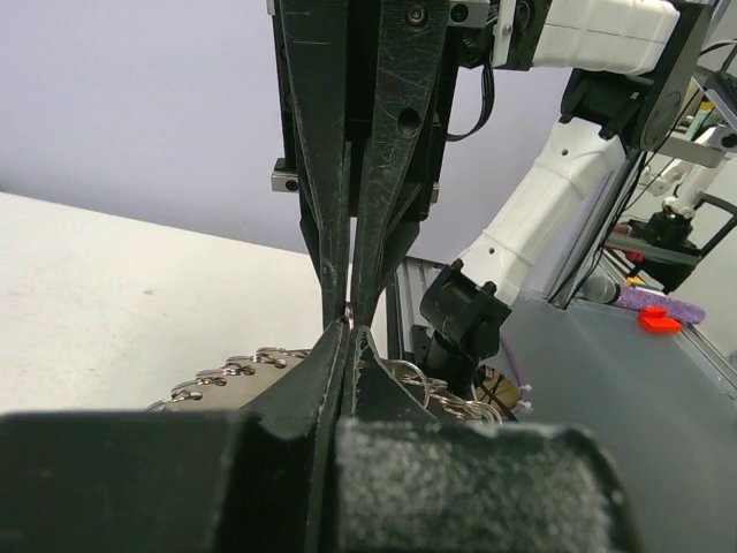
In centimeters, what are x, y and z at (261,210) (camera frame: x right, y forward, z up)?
(-17.8, 77.4, 12.2)

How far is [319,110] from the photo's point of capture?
6.19 inches

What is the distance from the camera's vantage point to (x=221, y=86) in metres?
0.676

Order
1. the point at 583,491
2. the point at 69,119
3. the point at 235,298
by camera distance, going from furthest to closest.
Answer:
1. the point at 69,119
2. the point at 235,298
3. the point at 583,491

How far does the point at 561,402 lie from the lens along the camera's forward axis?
58.3 cm

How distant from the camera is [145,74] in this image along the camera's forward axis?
66.9cm

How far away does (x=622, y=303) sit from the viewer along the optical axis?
841 mm

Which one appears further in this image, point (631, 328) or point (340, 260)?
point (631, 328)

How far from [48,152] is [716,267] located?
6.096ft

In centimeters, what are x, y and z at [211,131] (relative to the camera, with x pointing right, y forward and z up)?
(-24.4, 70.9, 23.6)

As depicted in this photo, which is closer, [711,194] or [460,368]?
[460,368]

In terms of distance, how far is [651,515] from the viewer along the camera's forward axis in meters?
0.461

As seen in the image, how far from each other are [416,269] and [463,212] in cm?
12.6

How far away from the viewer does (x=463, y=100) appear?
0.674 metres

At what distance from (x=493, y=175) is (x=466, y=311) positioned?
0.358 meters

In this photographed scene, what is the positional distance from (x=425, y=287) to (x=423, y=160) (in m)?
0.571

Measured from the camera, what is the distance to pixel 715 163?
28.07 inches

